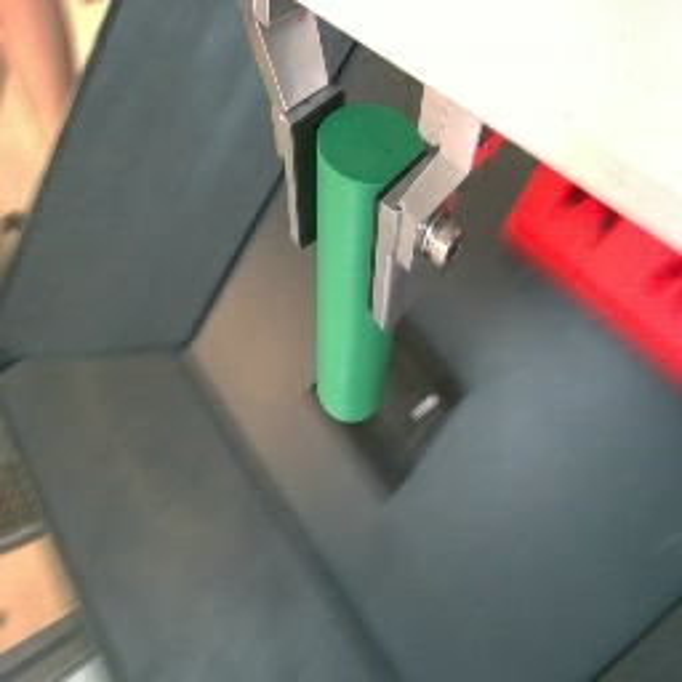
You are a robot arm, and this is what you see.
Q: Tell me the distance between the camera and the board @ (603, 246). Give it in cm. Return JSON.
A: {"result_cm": 32.4}
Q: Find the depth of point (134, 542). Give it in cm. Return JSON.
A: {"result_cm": 45.6}
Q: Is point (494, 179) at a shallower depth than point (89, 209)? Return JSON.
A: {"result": true}
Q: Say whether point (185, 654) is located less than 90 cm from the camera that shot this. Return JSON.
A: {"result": true}
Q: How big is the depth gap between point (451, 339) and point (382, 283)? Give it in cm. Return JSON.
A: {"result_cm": 29.5}
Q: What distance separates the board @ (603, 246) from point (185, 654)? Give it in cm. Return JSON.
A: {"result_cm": 47.8}
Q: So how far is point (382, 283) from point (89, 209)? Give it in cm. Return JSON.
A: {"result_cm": 47.1}
